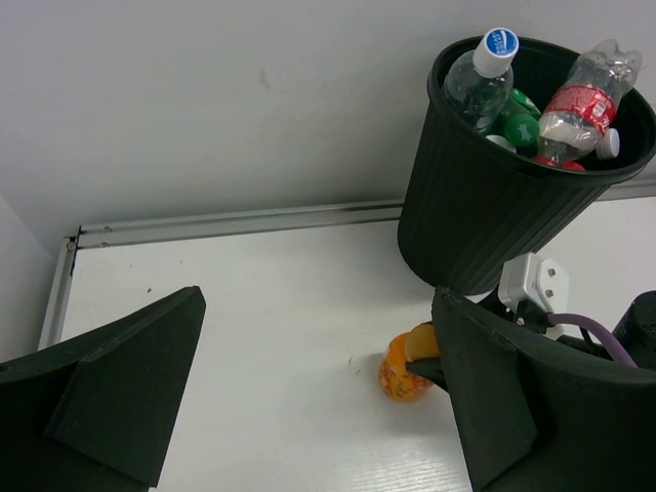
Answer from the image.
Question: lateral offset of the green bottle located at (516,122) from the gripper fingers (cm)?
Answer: right: 19.6

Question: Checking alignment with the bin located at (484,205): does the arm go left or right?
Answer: right

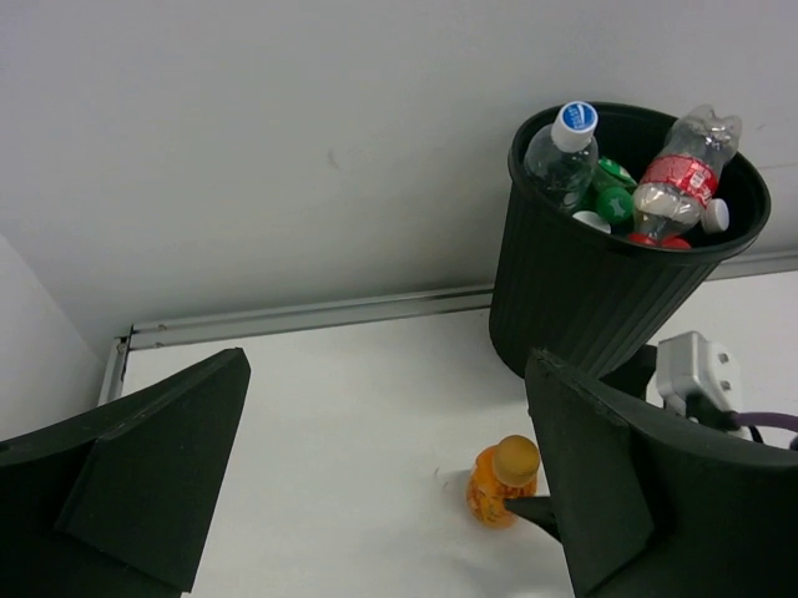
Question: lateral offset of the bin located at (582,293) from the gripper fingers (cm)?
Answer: right: 17.7

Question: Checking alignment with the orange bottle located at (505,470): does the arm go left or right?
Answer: right

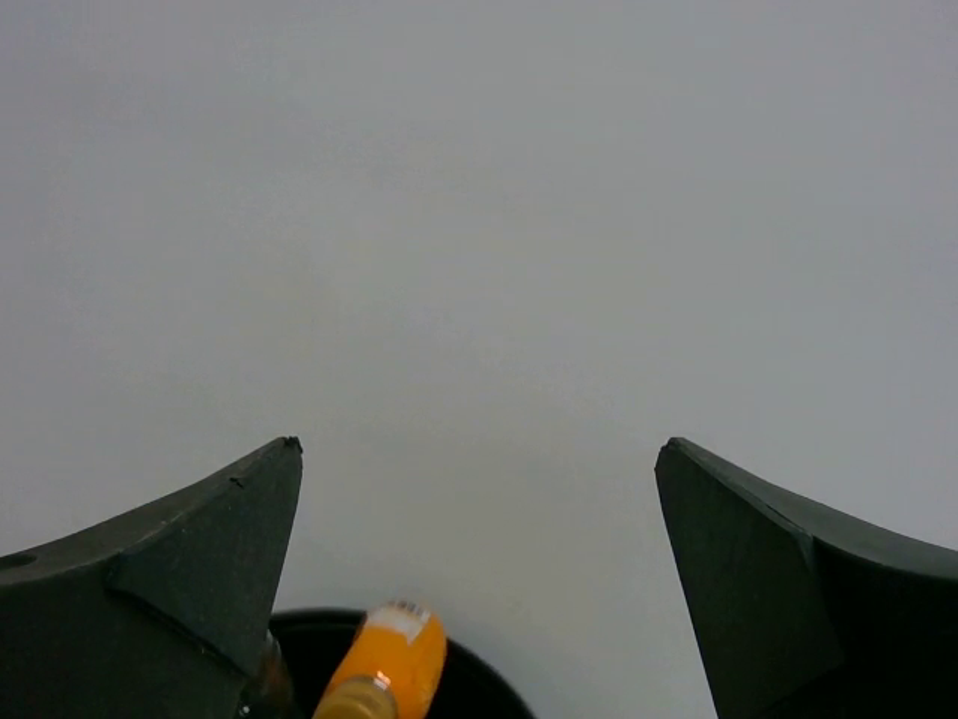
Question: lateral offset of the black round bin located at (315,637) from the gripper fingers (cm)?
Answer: left: 11.2

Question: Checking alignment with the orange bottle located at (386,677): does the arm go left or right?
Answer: left

